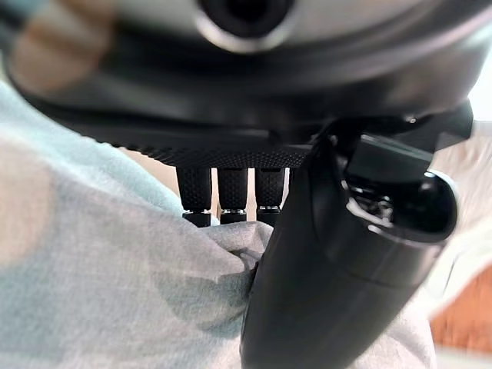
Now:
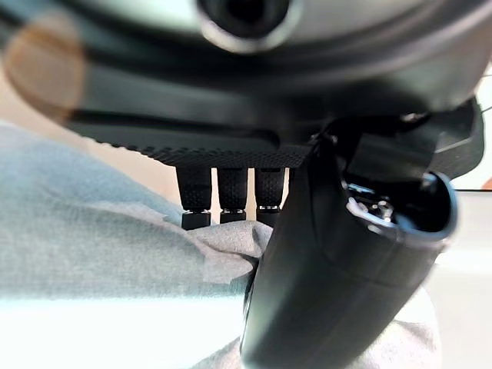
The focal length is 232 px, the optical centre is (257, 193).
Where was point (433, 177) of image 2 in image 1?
on the gripper
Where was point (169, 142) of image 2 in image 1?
on the gripper
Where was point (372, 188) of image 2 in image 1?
on the gripper
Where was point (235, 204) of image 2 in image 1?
on the gripper
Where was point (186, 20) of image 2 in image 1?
moved
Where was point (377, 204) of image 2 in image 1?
on the gripper
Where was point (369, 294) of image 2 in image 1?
on the gripper
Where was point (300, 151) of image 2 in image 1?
on the gripper
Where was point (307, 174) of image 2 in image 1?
on the gripper
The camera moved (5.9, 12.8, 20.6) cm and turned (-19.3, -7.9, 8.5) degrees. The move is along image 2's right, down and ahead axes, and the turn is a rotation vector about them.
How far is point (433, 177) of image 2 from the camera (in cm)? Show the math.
In image 1: it moves with the camera, so can't triangulate
Depth ≈ 6.4 cm
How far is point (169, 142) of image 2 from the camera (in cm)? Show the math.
In image 1: it moves with the camera, so can't triangulate
Depth ≈ 6.8 cm
